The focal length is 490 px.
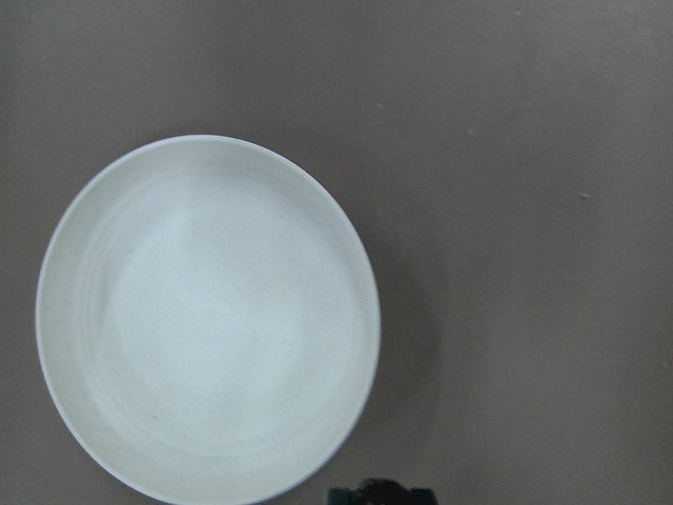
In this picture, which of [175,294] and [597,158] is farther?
[175,294]

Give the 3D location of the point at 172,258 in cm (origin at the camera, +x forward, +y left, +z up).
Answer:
(29.4, 9.9, -0.5)

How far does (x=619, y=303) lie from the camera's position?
0.253 m

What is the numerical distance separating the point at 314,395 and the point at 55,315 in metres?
0.165

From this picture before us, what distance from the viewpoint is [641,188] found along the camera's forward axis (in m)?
0.249

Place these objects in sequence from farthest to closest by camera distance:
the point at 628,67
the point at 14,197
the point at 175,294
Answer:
the point at 14,197
the point at 175,294
the point at 628,67

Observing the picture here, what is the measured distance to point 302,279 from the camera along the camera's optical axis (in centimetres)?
27.7

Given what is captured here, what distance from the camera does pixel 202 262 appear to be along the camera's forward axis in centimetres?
29.0

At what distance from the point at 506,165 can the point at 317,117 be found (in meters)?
0.110

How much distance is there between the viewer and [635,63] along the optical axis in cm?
25.0

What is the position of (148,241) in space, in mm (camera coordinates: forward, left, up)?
(296, 115, 6)

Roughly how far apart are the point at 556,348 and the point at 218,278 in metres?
0.194

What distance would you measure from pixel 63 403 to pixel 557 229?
0.974 feet

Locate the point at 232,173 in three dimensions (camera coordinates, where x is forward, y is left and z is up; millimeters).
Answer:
(281, 60, 45)

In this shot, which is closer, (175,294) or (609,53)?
(609,53)

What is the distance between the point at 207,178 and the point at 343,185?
0.080 m

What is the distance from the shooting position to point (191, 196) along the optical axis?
289 mm

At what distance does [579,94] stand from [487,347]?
0.471ft

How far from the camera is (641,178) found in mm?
249

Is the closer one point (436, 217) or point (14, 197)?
point (436, 217)

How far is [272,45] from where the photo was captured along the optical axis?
0.951 ft

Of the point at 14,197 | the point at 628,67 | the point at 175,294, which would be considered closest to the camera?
the point at 628,67

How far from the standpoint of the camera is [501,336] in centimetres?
26.5
